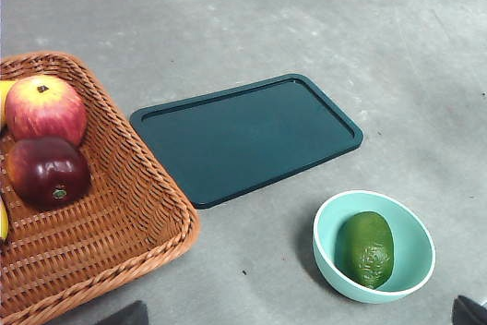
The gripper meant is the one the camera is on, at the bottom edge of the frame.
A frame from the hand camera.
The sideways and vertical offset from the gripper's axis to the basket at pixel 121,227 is 6.7 inches left and 3.3 inches down.
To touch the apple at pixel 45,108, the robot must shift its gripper 9.2 inches left, 0.9 inches up and 11.2 inches forward.
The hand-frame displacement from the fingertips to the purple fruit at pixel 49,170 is 8.4 inches left, 0.9 inches down and 9.4 inches forward.
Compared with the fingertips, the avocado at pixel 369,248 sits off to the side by 2.5 inches right.
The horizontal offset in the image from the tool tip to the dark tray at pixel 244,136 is 2.8 inches left.
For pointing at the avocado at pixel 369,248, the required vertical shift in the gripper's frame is down.
